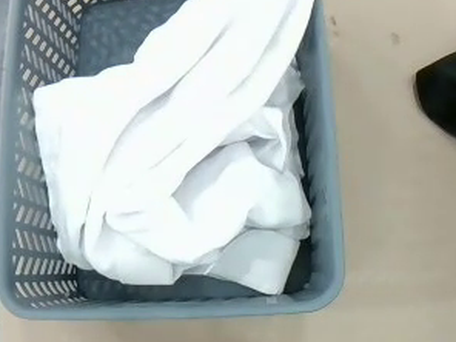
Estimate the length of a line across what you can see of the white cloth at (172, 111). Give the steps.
Real size ≈ 19.0 cm
Edge pixels: (166, 284), (177, 10)
Size in pixels = sqrt((177 - 166)^2 + (284 - 10)^2) = 274 px
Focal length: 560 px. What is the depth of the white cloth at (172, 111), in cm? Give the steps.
Distance = focal length * real size / size in pixels = 560 * 19.0 / 274 = 38.8 cm
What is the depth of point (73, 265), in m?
0.473
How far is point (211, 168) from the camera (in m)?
0.372
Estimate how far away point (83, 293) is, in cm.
47.5
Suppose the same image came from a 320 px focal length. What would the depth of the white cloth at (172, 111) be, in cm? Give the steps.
Distance = focal length * real size / size in pixels = 320 * 19.0 / 274 = 22.2 cm
